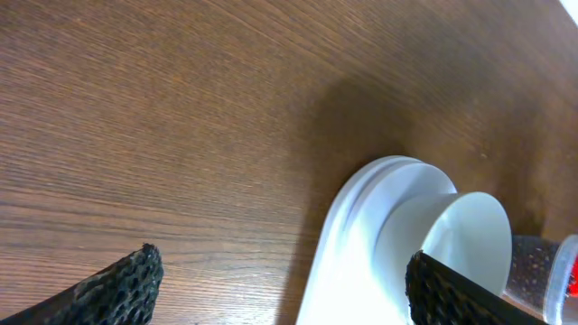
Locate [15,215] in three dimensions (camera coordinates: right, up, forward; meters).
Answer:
(-0.146, -0.028, 0.155)

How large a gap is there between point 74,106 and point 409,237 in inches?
8.59

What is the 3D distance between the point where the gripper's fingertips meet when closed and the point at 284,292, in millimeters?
161

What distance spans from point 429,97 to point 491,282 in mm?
178

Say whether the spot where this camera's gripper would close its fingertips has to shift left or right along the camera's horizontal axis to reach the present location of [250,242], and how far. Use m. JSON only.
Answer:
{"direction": "left", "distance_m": 0.028}

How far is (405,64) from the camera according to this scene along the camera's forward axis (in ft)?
0.918

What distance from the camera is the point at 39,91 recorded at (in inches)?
6.08

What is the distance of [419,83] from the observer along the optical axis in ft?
0.957

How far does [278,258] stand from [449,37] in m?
0.284

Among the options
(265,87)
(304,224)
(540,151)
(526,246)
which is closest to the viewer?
(265,87)

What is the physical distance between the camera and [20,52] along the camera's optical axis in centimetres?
14.9

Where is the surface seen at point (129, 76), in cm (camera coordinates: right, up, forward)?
(-9.5, 5.2, 17.3)

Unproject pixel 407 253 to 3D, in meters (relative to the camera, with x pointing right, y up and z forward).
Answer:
(0.077, -0.059, 0.191)

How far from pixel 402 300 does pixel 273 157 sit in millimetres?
132

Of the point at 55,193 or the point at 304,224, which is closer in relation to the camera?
the point at 55,193

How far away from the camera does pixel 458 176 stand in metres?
0.337

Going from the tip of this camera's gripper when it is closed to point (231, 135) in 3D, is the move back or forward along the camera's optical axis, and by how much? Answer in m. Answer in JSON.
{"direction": "forward", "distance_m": 0.111}

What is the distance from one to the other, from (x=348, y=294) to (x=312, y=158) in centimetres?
11.4

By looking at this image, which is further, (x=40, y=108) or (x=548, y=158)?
(x=548, y=158)

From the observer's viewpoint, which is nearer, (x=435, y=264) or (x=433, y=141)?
(x=435, y=264)

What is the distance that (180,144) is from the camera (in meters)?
0.191

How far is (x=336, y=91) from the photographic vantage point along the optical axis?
24.5cm

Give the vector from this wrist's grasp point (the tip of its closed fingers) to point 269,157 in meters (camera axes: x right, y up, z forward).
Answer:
(-0.014, 0.038, 0.126)

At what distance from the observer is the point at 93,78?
0.165 meters

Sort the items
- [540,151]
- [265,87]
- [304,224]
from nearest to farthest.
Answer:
[265,87], [304,224], [540,151]

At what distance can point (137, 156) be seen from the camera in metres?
0.180

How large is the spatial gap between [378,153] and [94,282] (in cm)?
24.6
